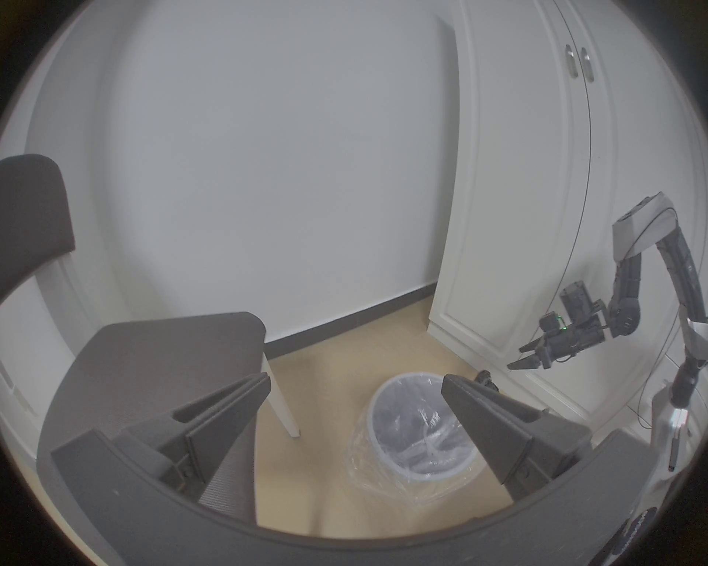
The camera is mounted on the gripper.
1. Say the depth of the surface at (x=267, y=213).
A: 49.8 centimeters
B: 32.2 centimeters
A
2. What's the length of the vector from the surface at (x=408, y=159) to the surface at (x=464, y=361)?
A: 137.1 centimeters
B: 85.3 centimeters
B
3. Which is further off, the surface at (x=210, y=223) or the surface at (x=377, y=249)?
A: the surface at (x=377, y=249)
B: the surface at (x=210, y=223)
A
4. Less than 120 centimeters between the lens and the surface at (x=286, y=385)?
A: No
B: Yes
B
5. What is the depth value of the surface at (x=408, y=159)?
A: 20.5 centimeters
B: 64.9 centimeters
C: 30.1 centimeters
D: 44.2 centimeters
B
